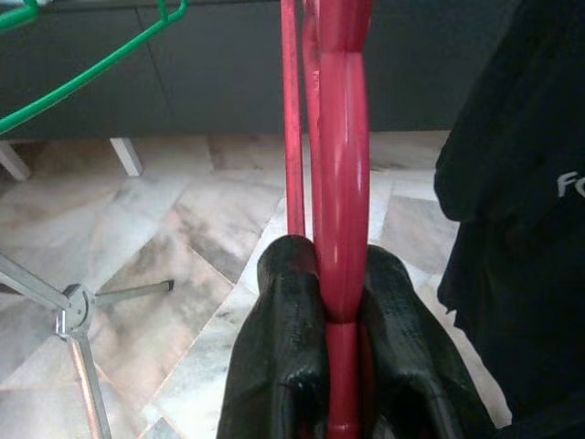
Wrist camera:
So how far away from us is the surface at (477, 194) in this picture?
=> 449 mm
So how far away from us is the surface at (515, 199) in this picture?
=> 411 mm
So how far away from us is the surface at (324, 340) in this picture?
=> 61 mm
So how far away from us is the surface at (191, 291) in this picture?
=> 929 mm
So how far away from us is the surface at (335, 134) in this picture?
=> 64 mm
So how far away from us is the surface at (136, 91) in this picture?
=> 897 mm
the camera and the surface at (547, 203) more than 900 mm apart? Answer yes or no.
=> no
